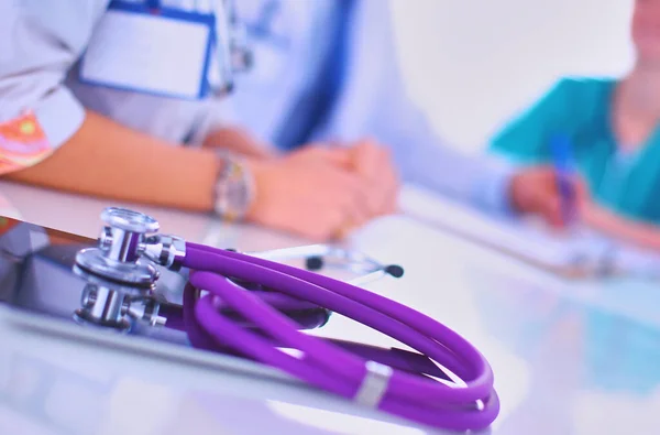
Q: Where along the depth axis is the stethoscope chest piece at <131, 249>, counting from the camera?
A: approx. 20.1 inches
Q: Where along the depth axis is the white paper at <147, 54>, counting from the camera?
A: approx. 29.8 inches
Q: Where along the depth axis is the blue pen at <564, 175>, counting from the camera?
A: approx. 57.6 inches
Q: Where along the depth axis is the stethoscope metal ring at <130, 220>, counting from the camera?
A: approx. 19.8 inches
